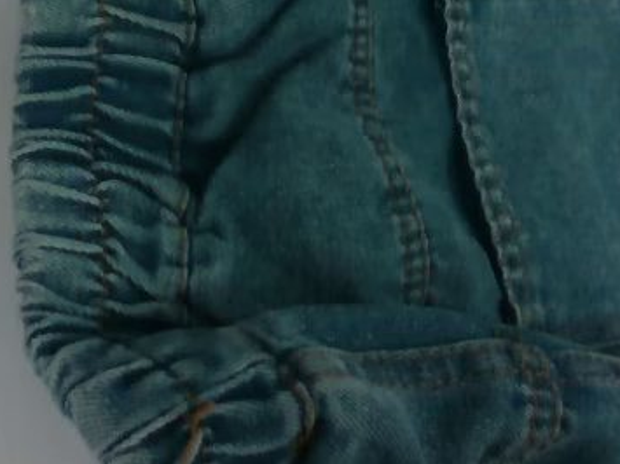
Say how far the surface at x=385, y=67 is from the gathered elastic waistband at x=105, y=218. -> approx. 9.2 cm
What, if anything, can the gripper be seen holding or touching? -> Nothing; no gripper is visible
Distance of the surface at x=402, y=184 from camera < 63 cm? -> yes
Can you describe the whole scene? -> A close-up shows a blue denim garment filling most of the view, with a puckered, gathered band along the left side and several stitched seams. The fabric is folded over near the bottom, where some orange-brown stitching shows. A plain greyish surface is visible at the left edge.
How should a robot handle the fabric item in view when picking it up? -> Pinch a thick seam or fold firmly and lift slowly, since the cloth is soft and will change shape.
